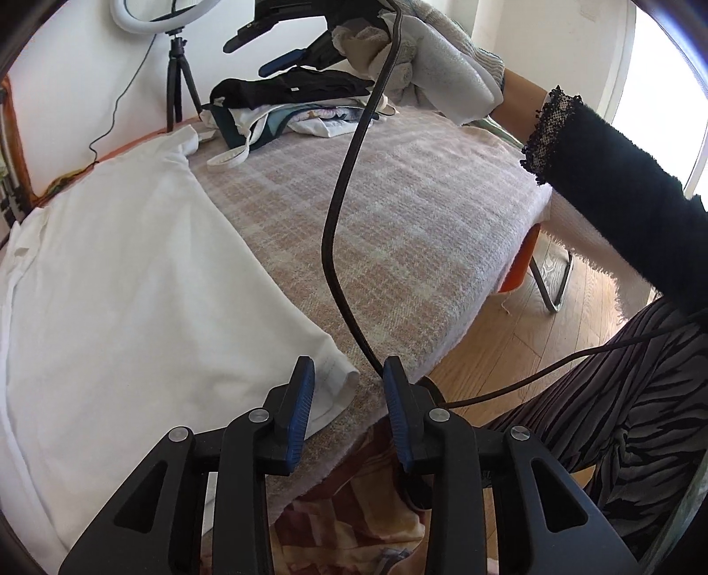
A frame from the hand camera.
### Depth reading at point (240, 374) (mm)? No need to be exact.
119

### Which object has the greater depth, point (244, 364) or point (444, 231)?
point (444, 231)

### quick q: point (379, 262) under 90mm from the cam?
nope

